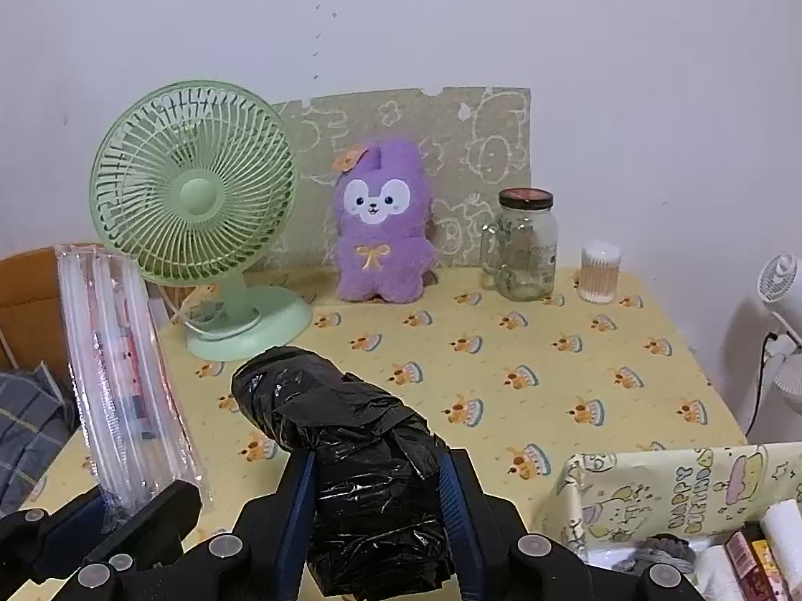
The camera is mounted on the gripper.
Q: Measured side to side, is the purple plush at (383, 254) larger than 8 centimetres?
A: yep
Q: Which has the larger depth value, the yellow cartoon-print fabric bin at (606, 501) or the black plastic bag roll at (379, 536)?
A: the yellow cartoon-print fabric bin
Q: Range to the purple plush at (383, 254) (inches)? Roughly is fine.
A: roughly 22 inches
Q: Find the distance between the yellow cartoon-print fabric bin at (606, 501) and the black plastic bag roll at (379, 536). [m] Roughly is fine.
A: roughly 0.17 metres
